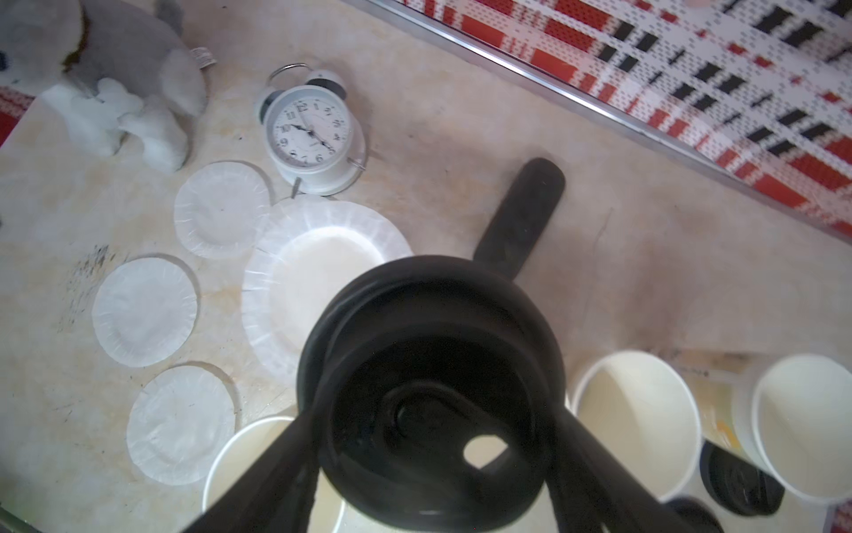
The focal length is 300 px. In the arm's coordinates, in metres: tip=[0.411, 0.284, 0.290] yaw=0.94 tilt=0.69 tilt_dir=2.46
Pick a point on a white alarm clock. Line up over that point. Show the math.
White alarm clock: at (312, 130)
Going straight down, the gripper lands at: (430, 432)
Error right in the image ≈ -0.134 m
Error up in the image ≈ 0.248 m
Image right, in the arm's axes = (cos(yaw), sin(yaw)) = (cos(0.94), sin(0.94)) = (0.590, 0.808)
Image up, in the arm's axes = (-sin(yaw), cos(yaw)) = (-0.808, 0.590)
Move = error right × image right + error up × image up = -0.134 × (0.590, 0.808) + 0.248 × (-0.808, 0.590) = (-0.279, 0.038) m
New position = tip + move = (0.411, 0.284) + (-0.279, 0.038) = (0.132, 0.322) m
Length of the move = √((-0.279)² + 0.038²) = 0.282 m
Lined up to begin with (within 0.02 m)? 0.282 ≥ 0.02, so no
